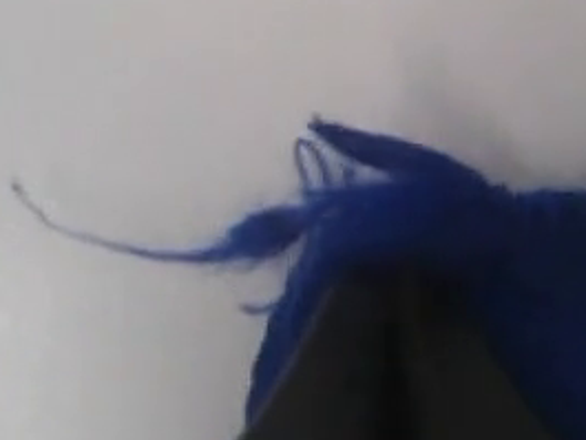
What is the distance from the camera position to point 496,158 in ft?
0.469

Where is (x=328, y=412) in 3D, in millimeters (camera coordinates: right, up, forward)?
(3, -15, 89)

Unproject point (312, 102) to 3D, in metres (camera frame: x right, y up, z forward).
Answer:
(0.003, 0.016, 0.146)

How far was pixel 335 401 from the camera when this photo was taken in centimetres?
9.0

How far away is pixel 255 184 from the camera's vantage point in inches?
5.70

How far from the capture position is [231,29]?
14.8cm

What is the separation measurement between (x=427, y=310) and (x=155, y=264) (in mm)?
50

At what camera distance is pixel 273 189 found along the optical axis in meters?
0.145

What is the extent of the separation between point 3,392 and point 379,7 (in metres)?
0.069

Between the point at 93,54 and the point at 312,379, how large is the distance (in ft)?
0.235

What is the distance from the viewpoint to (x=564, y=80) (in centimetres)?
14.4

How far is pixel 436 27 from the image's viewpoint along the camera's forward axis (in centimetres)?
14.6

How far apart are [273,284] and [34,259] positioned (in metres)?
0.031

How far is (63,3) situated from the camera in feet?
0.493
